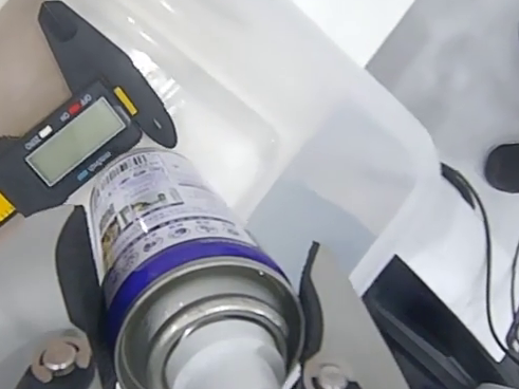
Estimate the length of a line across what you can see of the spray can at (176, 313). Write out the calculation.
True span ≈ 4.2 cm
Endpoints: (115, 365), (259, 244)
Apparent span = sqrt((259 - 115)^2 + (365 - 244)^2) = 188 px
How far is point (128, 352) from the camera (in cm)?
11.2
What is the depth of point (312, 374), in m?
0.097
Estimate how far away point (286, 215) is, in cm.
23.2
